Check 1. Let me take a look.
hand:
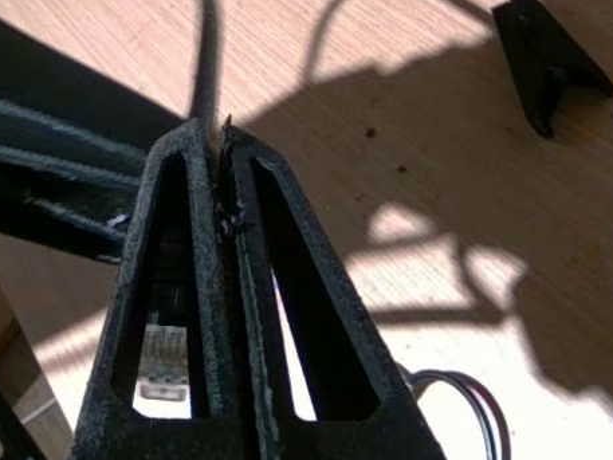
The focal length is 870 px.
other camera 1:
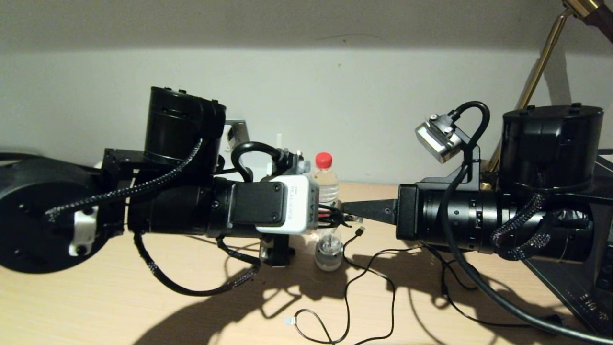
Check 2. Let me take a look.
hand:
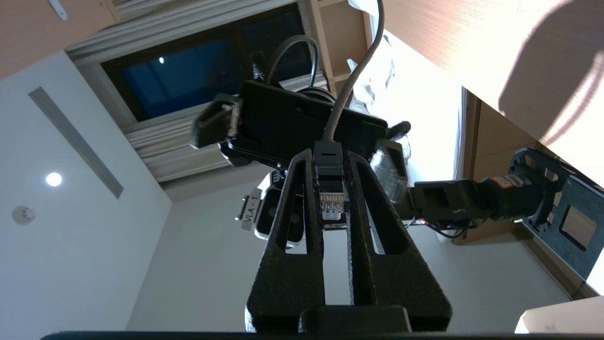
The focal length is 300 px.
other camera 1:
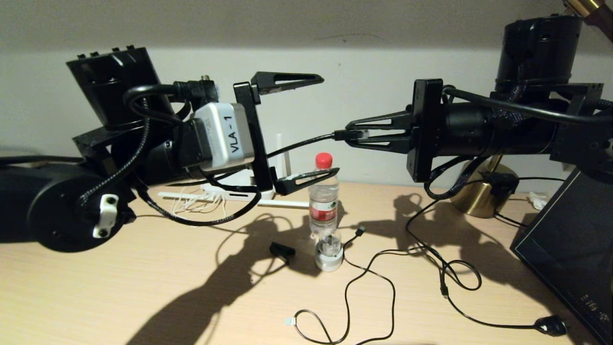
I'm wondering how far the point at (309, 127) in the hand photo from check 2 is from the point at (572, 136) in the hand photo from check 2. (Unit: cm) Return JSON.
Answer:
{"result_cm": 38.1}
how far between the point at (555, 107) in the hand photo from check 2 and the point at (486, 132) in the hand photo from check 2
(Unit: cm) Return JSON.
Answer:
{"result_cm": 108.5}
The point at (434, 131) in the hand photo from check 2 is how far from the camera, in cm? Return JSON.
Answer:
{"result_cm": 162.3}
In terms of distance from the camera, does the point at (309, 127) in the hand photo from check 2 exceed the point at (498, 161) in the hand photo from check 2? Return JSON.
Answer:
{"result": false}
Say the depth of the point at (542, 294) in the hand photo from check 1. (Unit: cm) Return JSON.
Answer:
{"result_cm": 34.4}
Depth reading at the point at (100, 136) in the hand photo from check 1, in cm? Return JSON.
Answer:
{"result_cm": 13.2}
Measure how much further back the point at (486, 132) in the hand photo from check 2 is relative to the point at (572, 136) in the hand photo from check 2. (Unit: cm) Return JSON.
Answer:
{"result_cm": 98.4}
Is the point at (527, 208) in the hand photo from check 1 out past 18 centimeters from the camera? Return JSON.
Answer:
{"result": true}
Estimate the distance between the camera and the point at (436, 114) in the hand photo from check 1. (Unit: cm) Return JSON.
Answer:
{"result_cm": 39.4}
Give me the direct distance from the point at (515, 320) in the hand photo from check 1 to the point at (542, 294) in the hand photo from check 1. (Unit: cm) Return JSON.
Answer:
{"result_cm": 1.4}
